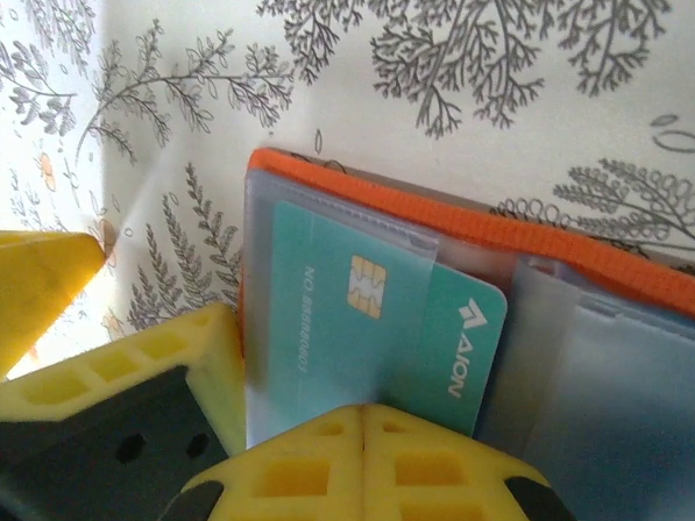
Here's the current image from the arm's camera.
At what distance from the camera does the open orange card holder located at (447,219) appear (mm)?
Looks like 79 millimeters.

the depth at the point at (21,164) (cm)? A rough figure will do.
The depth is 23 centimeters.

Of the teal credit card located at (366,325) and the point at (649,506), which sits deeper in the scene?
The teal credit card located at (366,325) is further away.

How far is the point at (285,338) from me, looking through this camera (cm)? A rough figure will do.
About 12 centimeters.

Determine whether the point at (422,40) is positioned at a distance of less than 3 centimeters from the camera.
No.

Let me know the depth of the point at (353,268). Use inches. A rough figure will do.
Close to 4 inches.

